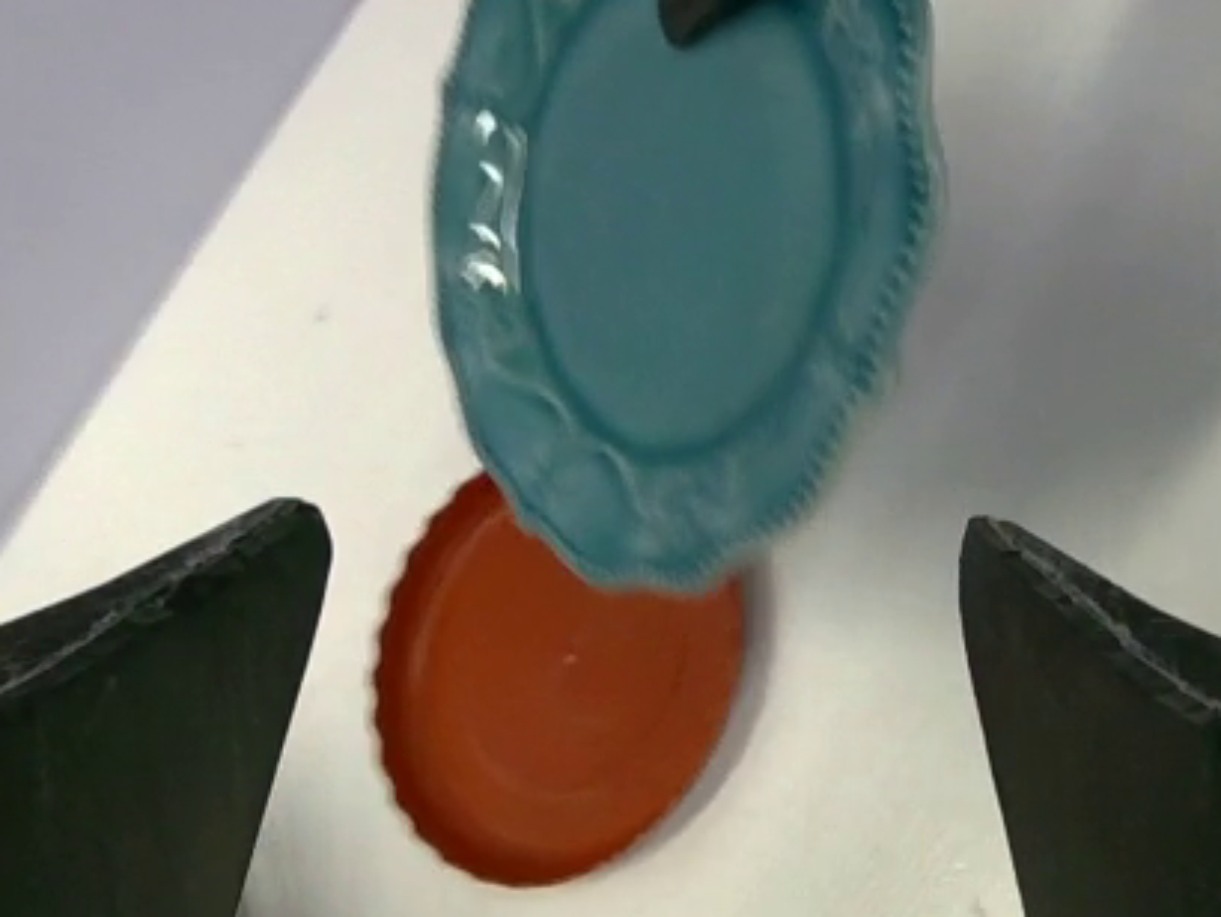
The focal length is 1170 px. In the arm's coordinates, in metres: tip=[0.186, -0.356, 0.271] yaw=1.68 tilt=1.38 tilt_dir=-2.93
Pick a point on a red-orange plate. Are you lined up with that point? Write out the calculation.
Red-orange plate: at (552, 710)
Going straight down, the gripper lands at: (1088, 802)
Offset right in the picture ≈ -0.196 m
Offset up in the picture ≈ 0.049 m
Picture right, in the arm's axes = (cos(yaw), sin(yaw)) = (cos(1.68), sin(1.68)) = (-0.109, 0.994)
Picture up, in the arm's axes = (-sin(yaw), cos(yaw)) = (-0.994, -0.109)
Move = offset right × picture right + offset up × picture up = -0.196 × (-0.109, 0.994) + 0.049 × (-0.994, -0.109) = (-0.027, -0.200) m
New position = tip + move = (0.186, -0.356) + (-0.027, -0.200) = (0.159, -0.556) m
Distance to move = √((-0.027)² + (-0.200)²) = 0.202 m
Lined up (within 0.02 m)? 0.202 ≥ 0.02, so no
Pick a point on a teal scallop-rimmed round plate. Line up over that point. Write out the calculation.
Teal scallop-rimmed round plate: at (677, 233)
Going straight down, the gripper lands at: (1088, 802)
Offset right in the picture ≈ -0.052 m
Offset up in the picture ≈ 0.128 m
Picture right, in the arm's axes = (cos(yaw), sin(yaw)) = (cos(1.68), sin(1.68)) = (-0.109, 0.994)
Picture up, in the arm's axes = (-sin(yaw), cos(yaw)) = (-0.994, -0.109)
Move = offset right × picture right + offset up × picture up = -0.052 × (-0.109, 0.994) + 0.128 × (-0.994, -0.109) = (-0.122, -0.066) m
New position = tip + move = (0.186, -0.356) + (-0.122, -0.066) = (0.064, -0.422) m
Distance to move = √((-0.122)² + (-0.066)²) = 0.139 m
Lined up to begin with (within 0.02 m)? 0.139 ≥ 0.02, so no
